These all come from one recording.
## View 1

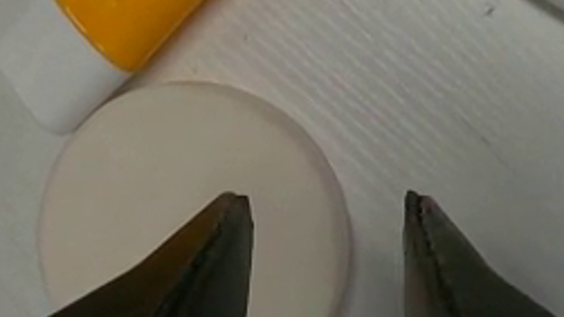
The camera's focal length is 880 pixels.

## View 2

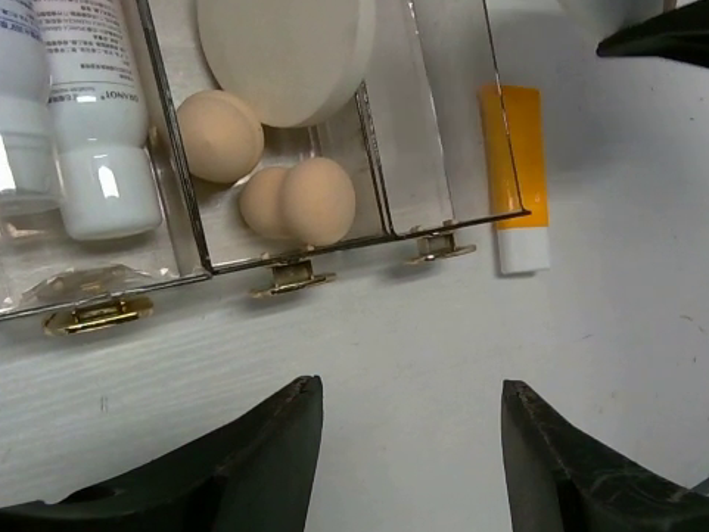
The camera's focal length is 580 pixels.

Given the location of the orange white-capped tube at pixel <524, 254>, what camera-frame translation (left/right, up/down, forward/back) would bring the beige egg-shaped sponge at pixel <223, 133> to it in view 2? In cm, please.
14.0 to the right, 3.2 down and 12.8 forward

